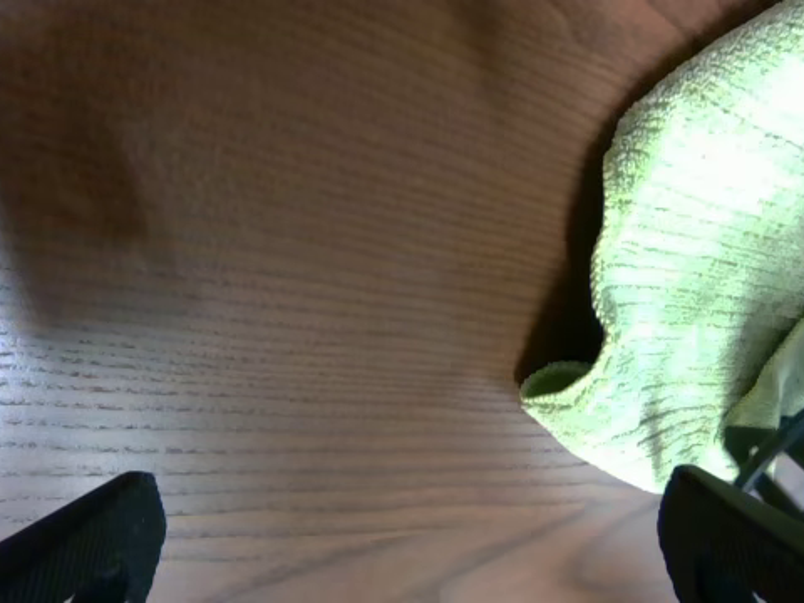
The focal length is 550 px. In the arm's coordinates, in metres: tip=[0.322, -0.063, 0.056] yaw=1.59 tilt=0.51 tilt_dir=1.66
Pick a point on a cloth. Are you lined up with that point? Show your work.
Cloth: at (786, 86)
Where the gripper would land: (275, 332)
Error right in the picture ≈ 0.188 m
Error up in the picture ≈ 0.063 m
Picture right, in the arm's axes = (cos(yaw), sin(yaw)) = (cos(1.59), sin(1.59)) = (-0.019, 1.000)
Picture up, in the arm's axes = (-sin(yaw), cos(yaw)) = (-1.000, -0.019)
Move = error right * picture right + error up * picture up = 0.188 * (-0.019, 1.000) + 0.063 * (-1.000, -0.019) = (-0.067, 0.187) m
Goal = tip + move = (0.322, -0.063) + (-0.067, 0.187) = (0.255, 0.124) m
Distance to move = sqrt((-0.067)^2 + 0.187^2) = 0.199 m
Lined up (within 0.02 m)? 0.199 >= 0.02, so no
